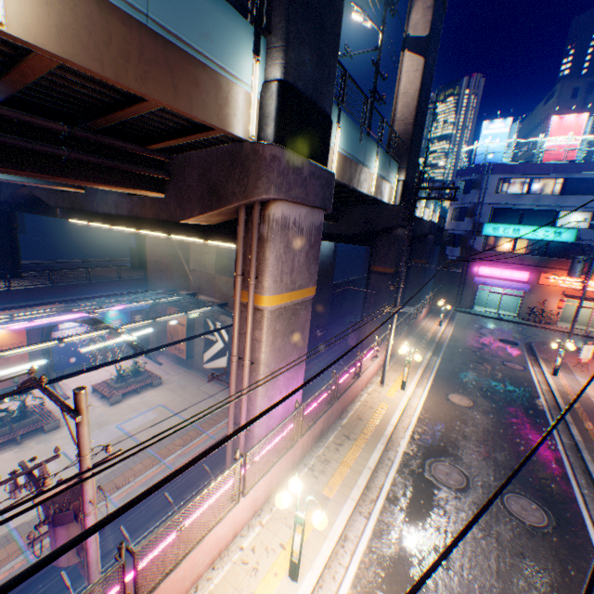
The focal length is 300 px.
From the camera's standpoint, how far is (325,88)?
9312 millimetres

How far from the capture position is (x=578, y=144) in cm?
2792

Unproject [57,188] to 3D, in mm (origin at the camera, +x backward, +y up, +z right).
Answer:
(-13070, 4758, -10558)

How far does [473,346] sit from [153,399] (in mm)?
24197

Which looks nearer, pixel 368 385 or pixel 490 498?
pixel 490 498

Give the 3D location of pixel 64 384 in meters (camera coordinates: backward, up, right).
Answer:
(-22.50, -6.64, -17.61)

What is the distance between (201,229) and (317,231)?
4.41 meters

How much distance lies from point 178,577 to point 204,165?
9656 mm

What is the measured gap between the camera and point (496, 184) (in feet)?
103

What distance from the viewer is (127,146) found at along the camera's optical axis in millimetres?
8305

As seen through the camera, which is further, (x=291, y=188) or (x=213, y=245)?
(x=213, y=245)

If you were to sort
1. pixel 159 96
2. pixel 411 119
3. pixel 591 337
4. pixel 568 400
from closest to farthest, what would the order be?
pixel 159 96
pixel 568 400
pixel 411 119
pixel 591 337

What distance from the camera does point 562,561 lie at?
740 cm

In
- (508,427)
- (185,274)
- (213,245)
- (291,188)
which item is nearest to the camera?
(291,188)

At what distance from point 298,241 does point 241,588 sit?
8.61 m

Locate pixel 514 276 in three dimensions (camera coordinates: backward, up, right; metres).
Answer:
(-31.80, 2.24, 23.30)

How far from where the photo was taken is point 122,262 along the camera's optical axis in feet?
144

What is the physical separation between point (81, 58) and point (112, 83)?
0.58 metres

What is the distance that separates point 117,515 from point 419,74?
77.7 ft

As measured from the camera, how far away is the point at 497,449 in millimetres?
11250

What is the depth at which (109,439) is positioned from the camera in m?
17.6

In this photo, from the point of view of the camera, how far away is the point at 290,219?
9.05 meters

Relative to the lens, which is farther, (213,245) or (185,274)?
(185,274)
